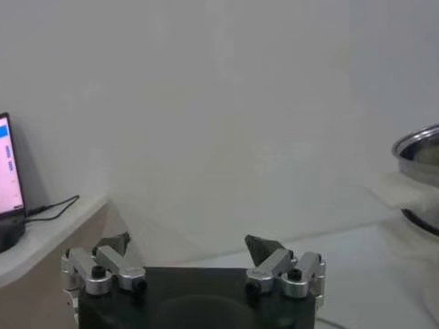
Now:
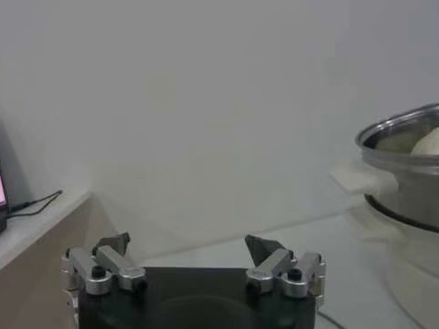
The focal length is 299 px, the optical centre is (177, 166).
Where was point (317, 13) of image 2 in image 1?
[344, 19]
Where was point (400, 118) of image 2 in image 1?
[438, 129]
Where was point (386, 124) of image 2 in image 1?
[424, 134]
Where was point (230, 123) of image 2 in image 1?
[252, 130]
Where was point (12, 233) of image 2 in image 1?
[31, 238]
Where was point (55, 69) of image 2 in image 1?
[76, 73]
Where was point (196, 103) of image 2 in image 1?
[218, 110]
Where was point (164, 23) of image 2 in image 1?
[187, 28]
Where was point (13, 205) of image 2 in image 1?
[30, 209]
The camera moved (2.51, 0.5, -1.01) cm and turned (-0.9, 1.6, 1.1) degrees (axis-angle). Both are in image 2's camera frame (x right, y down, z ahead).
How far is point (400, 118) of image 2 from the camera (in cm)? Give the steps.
Same point in image 1: (438, 129)
Lens distortion: too large to triangulate
Depth by eye ≈ 42.7 cm
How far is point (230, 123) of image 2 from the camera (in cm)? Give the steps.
Same point in image 1: (252, 130)
Lens distortion: small
Without the rotation = (252, 130) rotated by (0.9, -1.6, -1.1) degrees = (243, 124)
Parallax in x = 243 - 230 = 13 px
Pixels from centre = 243 - 177 = 66 px
Depth = (focal length · move right - pixels from centre · move ahead) / parallax = (299 · 2.51 - 66 · (-1.01)) / 13 = (750.49 - (-66.66)) / 13 = 817.15 / 13 = 62.9 cm
